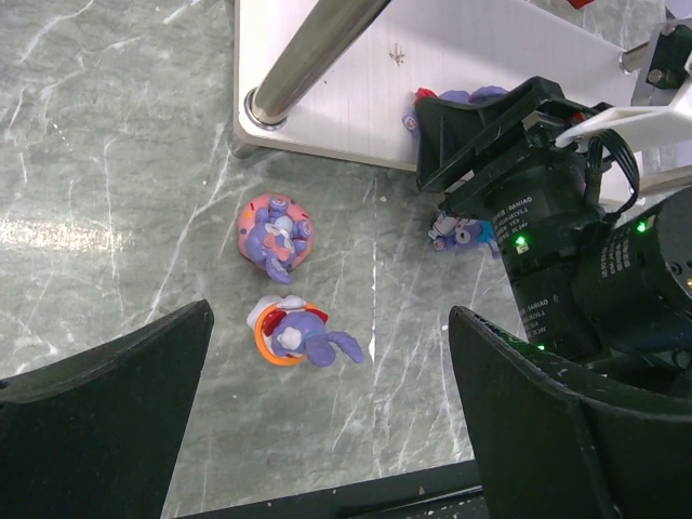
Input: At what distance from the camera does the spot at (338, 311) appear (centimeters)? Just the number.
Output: 37.1
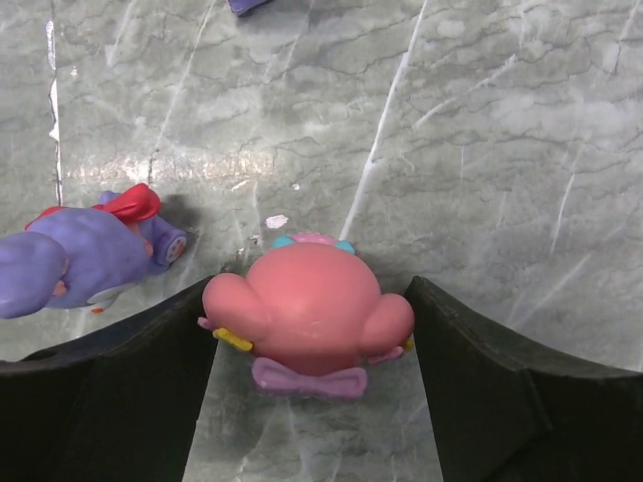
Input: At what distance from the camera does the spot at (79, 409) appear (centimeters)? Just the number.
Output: 6.7
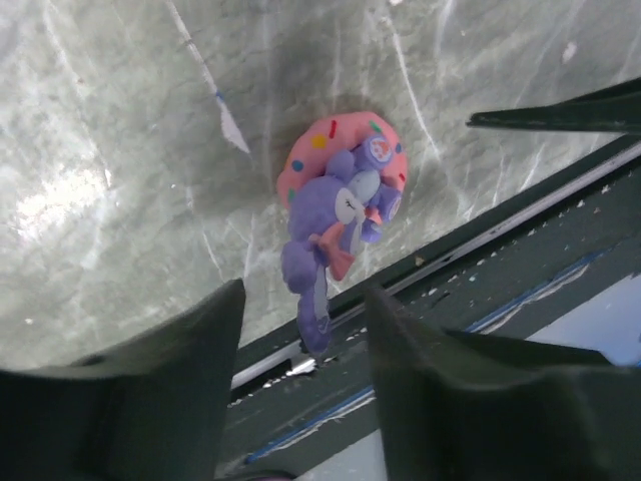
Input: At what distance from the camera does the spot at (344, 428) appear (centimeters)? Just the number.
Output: 30.6
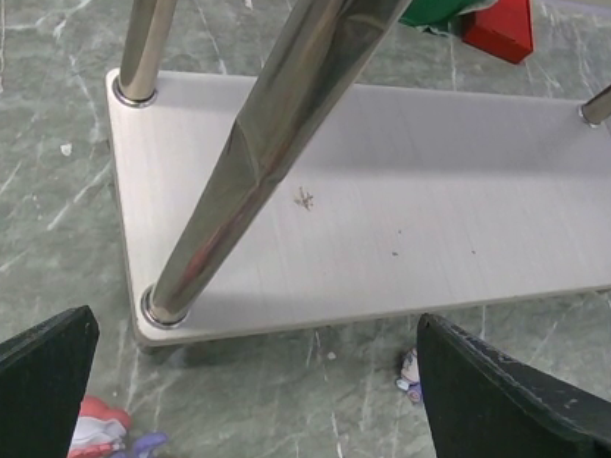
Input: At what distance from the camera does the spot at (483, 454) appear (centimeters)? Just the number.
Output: 9.9
